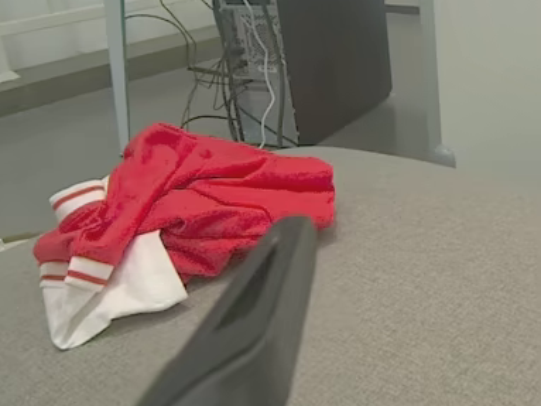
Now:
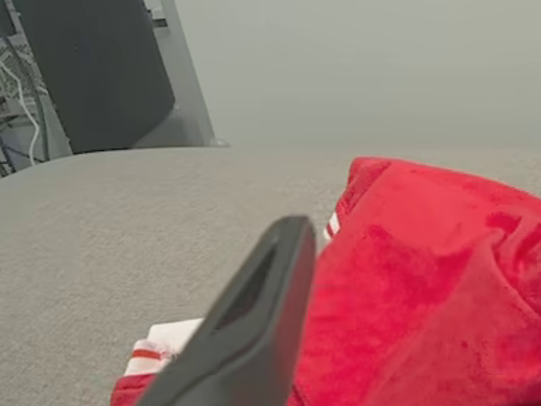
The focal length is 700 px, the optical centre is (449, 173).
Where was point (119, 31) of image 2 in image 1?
[357, 14]
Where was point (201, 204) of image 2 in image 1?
[459, 251]
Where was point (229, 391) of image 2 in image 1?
on the gripper
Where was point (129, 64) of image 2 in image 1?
[358, 46]
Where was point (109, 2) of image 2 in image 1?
out of view
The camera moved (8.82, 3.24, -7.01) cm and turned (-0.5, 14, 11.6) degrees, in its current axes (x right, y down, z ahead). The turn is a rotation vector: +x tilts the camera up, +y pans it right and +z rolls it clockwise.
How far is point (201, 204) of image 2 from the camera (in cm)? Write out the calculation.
Match in image 1: (459, 251)
Lens distortion: small
Without the rotation = (459, 251) rotated by (0.5, -14, -11.6) degrees = (302, 261)
Disparity in x = 302 − 201 = 101 px
Pixels from centre = 302 − 449 = -147 px
Depth = (focal length × move right − pixels from centre × move ahead) / disparity = (700 × 8.82 − (-147) × (-7.01)) / 101 = (6174 − 1030.47) / 101 = 5143.53 / 101 = 50.9 cm
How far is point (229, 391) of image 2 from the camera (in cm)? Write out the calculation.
Match in image 1: it moves with the camera, so can't triangulate
Estimated depth ≈ 7.7 cm
